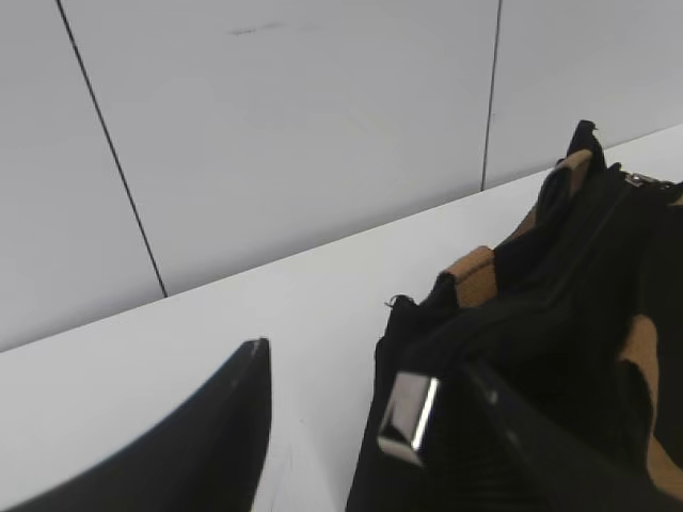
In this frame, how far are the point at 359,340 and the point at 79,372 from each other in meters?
0.23

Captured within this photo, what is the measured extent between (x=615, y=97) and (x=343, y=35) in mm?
381

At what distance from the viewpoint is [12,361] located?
0.45 metres

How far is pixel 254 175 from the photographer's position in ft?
1.62

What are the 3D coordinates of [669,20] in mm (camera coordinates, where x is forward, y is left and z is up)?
(616, -382, 254)

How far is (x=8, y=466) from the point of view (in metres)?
0.37

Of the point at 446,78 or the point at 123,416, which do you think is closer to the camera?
the point at 123,416

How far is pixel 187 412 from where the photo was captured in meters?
0.09

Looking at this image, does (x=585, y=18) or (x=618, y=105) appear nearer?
(x=585, y=18)

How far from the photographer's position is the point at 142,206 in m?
0.46

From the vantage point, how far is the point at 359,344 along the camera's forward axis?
1.446 ft

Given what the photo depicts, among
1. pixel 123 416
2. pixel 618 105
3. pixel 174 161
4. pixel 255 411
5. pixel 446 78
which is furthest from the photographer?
pixel 618 105

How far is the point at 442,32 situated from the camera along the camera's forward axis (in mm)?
500

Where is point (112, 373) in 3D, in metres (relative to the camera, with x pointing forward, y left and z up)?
(0.431, 0.187, -0.110)

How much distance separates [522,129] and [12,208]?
0.52m

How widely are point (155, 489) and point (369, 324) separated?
1.308 ft

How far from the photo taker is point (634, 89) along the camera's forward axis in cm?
65.3

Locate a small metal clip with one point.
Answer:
(408, 417)
